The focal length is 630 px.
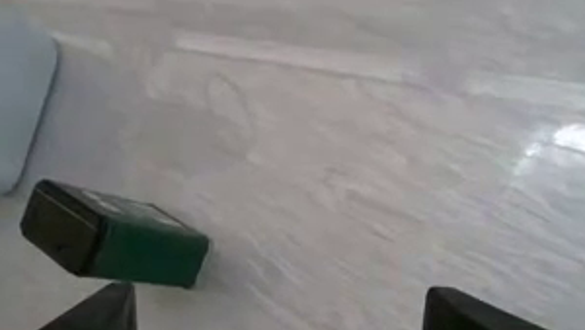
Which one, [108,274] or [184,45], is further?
[184,45]

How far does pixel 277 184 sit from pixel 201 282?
6.9 cm

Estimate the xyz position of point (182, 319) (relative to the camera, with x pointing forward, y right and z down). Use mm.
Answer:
(343, -62, 86)

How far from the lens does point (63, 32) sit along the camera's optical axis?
46.3 centimetres

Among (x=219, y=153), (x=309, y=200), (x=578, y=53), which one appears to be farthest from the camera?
(x=219, y=153)

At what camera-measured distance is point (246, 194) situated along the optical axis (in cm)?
34.0

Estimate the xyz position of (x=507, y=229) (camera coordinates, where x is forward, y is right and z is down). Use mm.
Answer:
(269, 87, 27)

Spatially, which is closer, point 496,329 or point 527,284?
point 496,329

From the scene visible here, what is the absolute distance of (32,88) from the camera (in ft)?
1.437

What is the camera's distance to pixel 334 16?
0.338m

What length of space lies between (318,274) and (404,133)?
78 millimetres

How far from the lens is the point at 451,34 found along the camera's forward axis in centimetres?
30.2

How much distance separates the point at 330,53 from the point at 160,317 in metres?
0.173

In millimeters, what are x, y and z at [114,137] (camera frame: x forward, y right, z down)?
(407, -118, -18)

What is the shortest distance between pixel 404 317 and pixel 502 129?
0.090m

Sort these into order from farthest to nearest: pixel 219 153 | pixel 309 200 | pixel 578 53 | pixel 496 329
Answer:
pixel 219 153 → pixel 309 200 → pixel 578 53 → pixel 496 329

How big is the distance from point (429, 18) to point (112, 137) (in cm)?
21.3

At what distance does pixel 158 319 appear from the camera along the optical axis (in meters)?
0.352

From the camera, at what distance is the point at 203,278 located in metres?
0.342

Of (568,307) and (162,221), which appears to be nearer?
(568,307)

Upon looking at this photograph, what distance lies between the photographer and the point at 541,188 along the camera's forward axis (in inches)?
10.47

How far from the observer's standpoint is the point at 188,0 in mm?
399

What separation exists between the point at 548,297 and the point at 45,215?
224 millimetres
